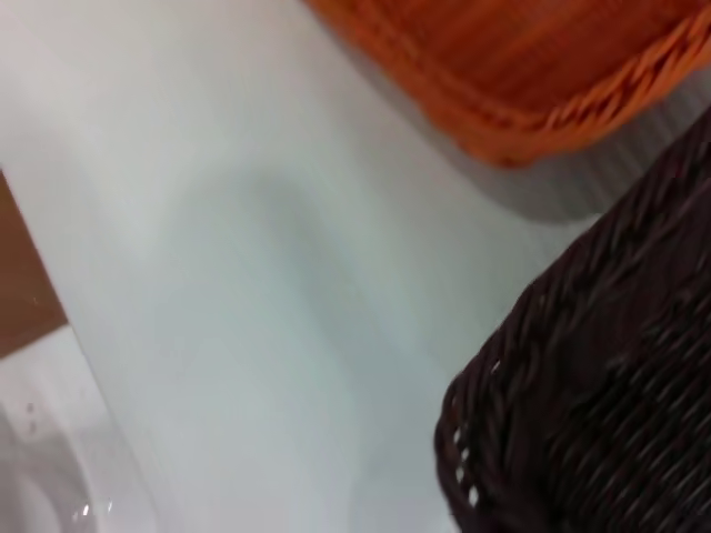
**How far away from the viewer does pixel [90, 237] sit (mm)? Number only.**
300

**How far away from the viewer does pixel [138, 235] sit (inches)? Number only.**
11.8

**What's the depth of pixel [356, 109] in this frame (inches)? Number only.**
12.5

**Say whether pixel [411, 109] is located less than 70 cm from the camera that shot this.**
yes

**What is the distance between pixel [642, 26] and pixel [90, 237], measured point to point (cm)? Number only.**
27.5

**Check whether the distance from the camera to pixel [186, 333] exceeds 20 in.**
no

